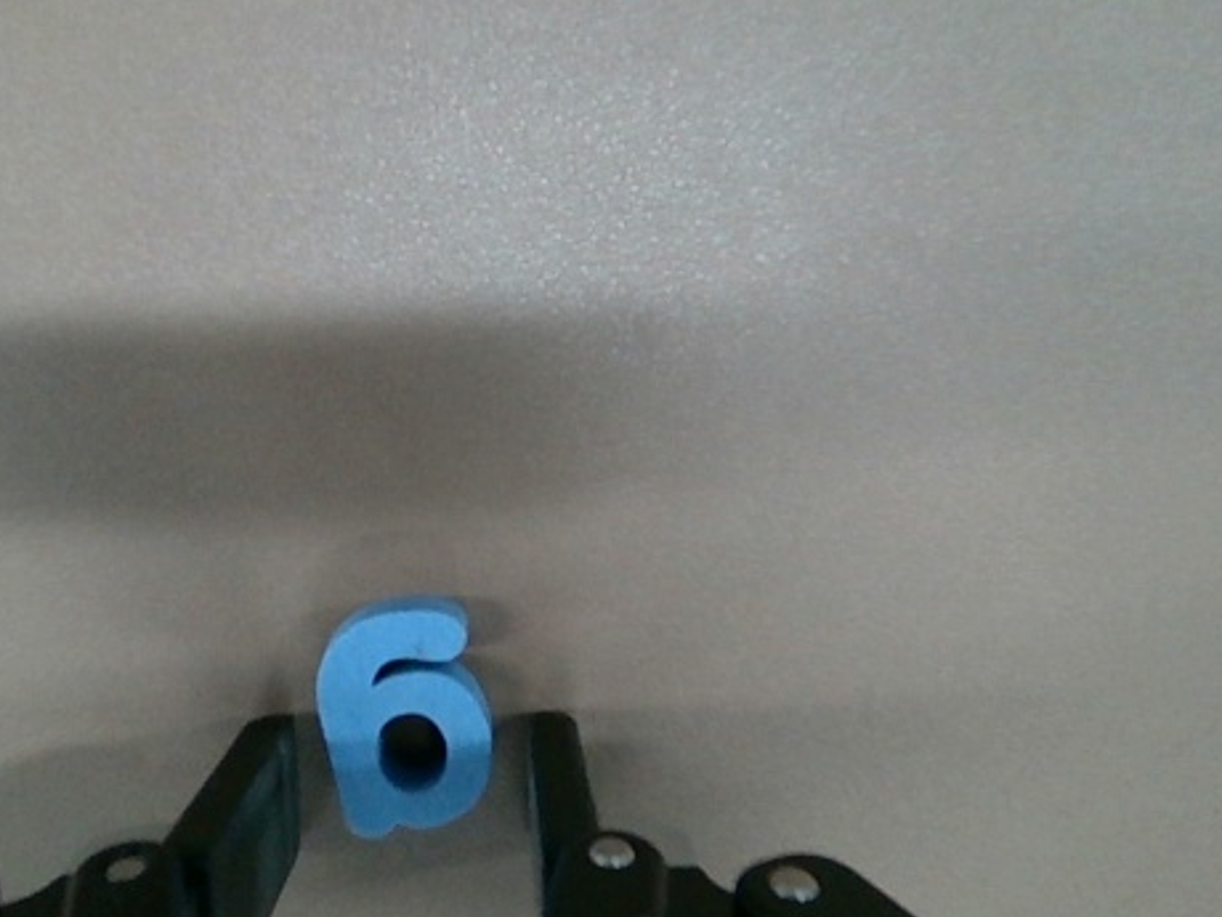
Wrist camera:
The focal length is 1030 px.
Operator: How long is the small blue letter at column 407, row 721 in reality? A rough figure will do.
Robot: 3cm
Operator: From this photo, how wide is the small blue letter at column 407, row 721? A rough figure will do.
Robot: 2cm
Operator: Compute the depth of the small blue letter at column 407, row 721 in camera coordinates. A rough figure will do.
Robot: 15cm
